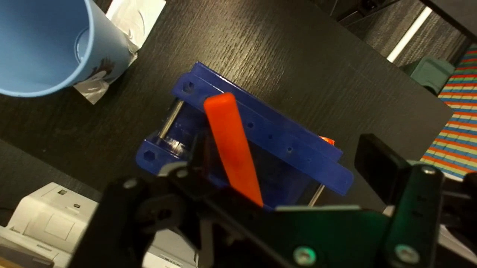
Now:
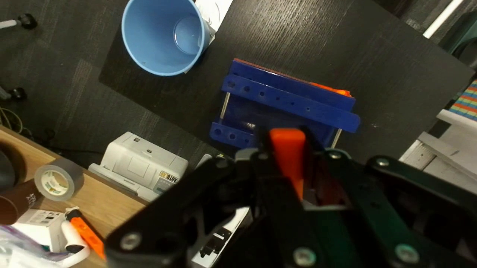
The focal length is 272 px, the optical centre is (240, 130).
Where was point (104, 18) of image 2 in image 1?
hidden
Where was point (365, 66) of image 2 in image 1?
[332, 101]
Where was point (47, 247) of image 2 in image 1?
out of view
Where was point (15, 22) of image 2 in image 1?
out of view
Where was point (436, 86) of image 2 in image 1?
[415, 126]
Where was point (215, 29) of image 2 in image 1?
[138, 46]
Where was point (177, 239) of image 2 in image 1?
on the gripper
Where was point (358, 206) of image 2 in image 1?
on the gripper
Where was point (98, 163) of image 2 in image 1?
[4, 224]
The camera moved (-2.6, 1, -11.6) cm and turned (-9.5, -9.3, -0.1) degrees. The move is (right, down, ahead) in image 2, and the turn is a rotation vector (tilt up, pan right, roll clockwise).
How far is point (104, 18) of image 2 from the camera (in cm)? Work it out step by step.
Match in image 1: hidden, so can't triangulate
Estimated depth ≈ 131.4 cm
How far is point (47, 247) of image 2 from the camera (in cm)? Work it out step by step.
Match in image 1: out of view, so can't triangulate
Estimated depth ≈ 76.8 cm
